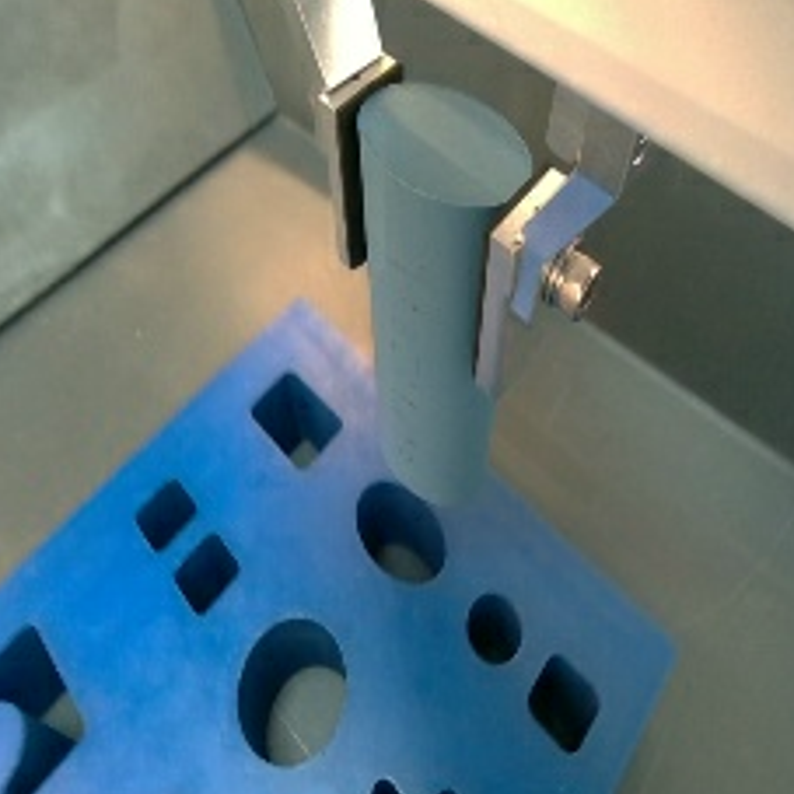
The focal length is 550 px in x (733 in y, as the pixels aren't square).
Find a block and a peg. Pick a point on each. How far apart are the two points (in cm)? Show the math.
Block: pixel (176, 715), depth ≈ 21.3 cm
Peg: pixel (421, 295), depth ≈ 13.3 cm
Gap across the image ≈ 14.5 cm
Depth gap = 21.3 - 13.3 = 8.0 cm
Distance = √(gap across the image² + depth gap²) = √(14.5² + 8.0²) = 16.6 cm
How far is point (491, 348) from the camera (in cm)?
13.1
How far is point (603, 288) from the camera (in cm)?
34.1
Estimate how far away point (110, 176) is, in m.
0.418
